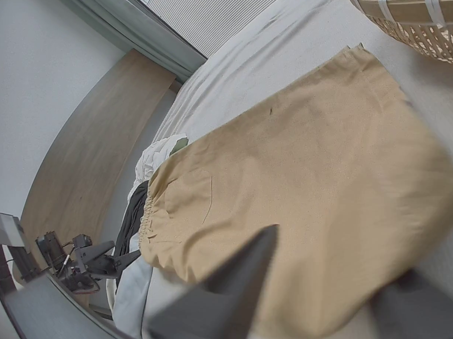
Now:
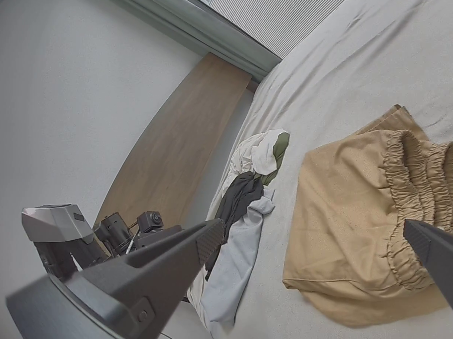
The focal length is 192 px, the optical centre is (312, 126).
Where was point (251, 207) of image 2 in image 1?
[144, 218]
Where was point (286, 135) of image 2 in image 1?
[185, 140]
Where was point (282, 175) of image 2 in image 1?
hidden
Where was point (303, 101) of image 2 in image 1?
[206, 104]
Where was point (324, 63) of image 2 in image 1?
[232, 64]
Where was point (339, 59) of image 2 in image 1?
[243, 60]
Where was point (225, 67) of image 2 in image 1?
[147, 66]
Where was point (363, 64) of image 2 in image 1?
[258, 65]
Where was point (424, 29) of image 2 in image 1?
[318, 28]
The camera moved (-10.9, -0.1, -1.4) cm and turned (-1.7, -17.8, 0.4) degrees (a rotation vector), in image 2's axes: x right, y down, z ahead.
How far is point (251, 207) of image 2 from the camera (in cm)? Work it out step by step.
Same point in image 1: (144, 218)
Lens distortion: too large to triangulate
Estimated depth ≈ 43.4 cm
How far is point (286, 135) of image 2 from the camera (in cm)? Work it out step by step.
Same point in image 1: (185, 140)
Lens distortion: too large to triangulate
Estimated depth ≈ 55.7 cm
